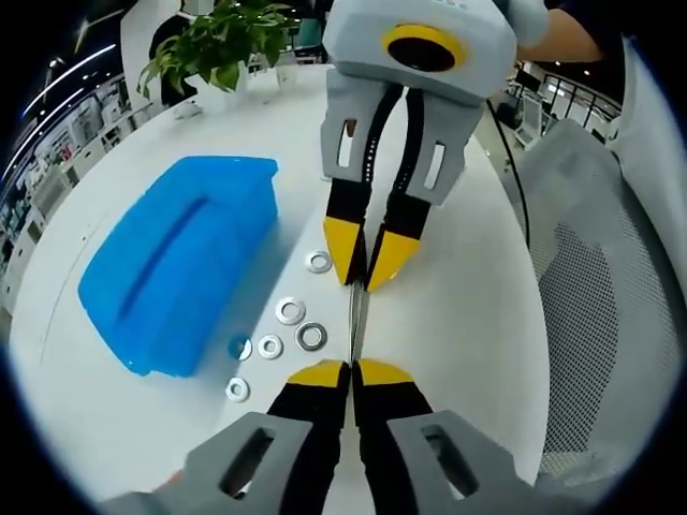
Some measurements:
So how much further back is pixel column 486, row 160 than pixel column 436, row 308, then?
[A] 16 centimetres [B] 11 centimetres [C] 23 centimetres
[A]
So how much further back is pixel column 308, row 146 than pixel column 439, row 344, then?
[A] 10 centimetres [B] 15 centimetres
[B]
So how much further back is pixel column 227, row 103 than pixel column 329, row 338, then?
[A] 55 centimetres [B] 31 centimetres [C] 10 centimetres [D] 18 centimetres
[B]
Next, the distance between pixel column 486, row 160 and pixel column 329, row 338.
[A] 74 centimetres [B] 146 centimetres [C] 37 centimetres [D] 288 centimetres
[C]
